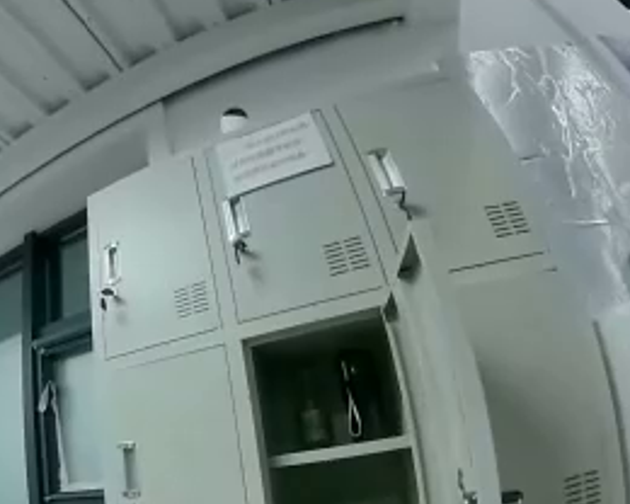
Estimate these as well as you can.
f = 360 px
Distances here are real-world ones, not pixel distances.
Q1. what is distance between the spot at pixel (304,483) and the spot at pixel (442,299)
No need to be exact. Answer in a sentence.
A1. The actual distance between the spot at pixel (304,483) and the spot at pixel (442,299) is close to 73 cm.

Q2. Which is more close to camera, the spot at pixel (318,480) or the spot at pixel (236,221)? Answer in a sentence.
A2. Of the spot at pixel (318,480) and the spot at pixel (236,221), the camera is closer to the spot at pixel (236,221).

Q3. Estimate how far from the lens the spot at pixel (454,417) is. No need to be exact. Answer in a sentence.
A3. The spot at pixel (454,417) is at a depth of 39 cm.

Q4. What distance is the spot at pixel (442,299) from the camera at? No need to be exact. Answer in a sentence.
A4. From the viewpoint of this photo, the spot at pixel (442,299) is 37 cm away.

